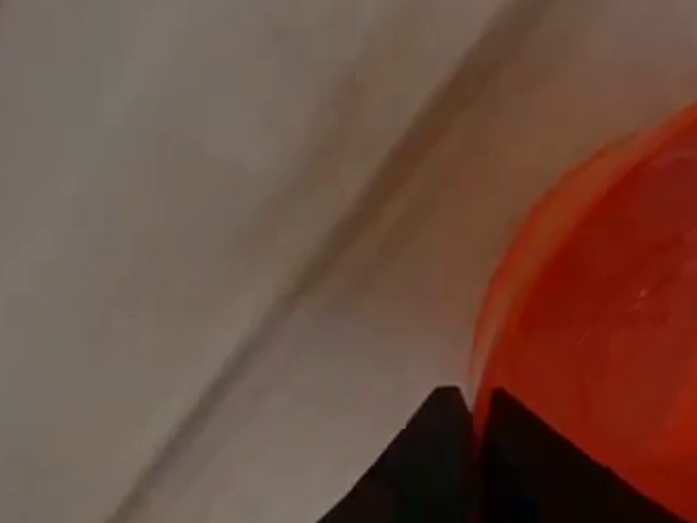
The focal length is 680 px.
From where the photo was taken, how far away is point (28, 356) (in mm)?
135

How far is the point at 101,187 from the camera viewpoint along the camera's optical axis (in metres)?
0.126

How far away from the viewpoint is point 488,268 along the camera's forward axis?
128 mm

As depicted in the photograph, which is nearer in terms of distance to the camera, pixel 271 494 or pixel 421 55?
pixel 421 55

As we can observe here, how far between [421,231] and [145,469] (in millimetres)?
76

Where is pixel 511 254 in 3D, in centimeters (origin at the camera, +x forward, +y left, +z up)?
(12.6, -3.1, 0.1)

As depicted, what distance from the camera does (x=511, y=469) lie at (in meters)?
0.074

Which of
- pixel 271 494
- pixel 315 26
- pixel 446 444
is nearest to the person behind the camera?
pixel 446 444

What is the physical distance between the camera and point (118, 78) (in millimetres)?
121

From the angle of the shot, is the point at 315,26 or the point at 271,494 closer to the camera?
the point at 315,26

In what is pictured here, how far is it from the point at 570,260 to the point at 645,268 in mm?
15

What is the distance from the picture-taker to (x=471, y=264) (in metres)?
0.128

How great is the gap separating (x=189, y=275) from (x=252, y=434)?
35mm

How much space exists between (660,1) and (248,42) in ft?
0.231

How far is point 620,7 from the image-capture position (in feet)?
0.376

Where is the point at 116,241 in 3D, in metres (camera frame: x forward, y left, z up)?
(0.129, 0.042, 0.003)

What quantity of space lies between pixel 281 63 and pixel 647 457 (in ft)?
0.339

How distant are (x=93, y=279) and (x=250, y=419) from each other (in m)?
0.040

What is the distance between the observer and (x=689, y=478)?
13.0 centimetres

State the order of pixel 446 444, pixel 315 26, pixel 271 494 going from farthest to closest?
pixel 271 494, pixel 315 26, pixel 446 444

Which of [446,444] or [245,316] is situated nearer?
[446,444]

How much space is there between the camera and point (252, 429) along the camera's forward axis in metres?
0.139

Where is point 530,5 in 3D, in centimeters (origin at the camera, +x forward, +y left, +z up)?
(11.5, -3.1, 4.3)
